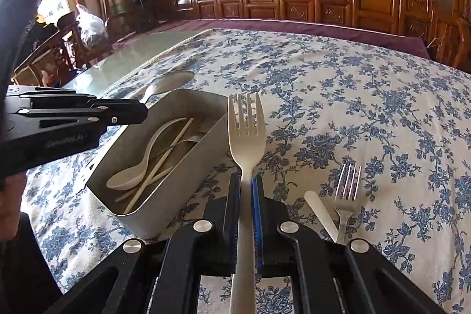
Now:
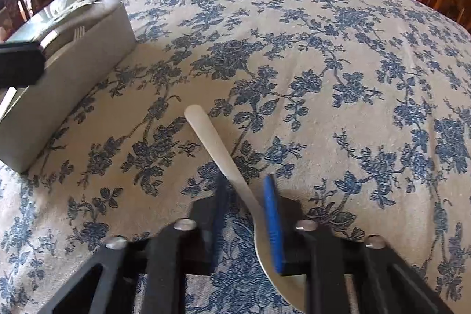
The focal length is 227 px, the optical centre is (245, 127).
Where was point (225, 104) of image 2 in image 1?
[328, 187]
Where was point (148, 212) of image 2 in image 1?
hidden
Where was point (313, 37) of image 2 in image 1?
[372, 127]
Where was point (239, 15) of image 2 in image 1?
[315, 108]
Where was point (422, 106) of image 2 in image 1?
[447, 171]
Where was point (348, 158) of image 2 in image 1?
[403, 215]
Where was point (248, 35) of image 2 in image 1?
[328, 129]
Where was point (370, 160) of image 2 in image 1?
[415, 214]
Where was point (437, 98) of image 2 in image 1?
[457, 162]
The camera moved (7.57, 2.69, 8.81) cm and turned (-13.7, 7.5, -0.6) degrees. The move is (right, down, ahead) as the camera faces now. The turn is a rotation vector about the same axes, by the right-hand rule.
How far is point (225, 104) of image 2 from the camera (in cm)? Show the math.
In image 1: (328, 187)
Lens distortion: too large to triangulate
Depth by eye ≈ 17.0 cm
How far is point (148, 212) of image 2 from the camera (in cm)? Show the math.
In image 1: hidden, so can't triangulate
Depth by eye ≈ 12.1 cm
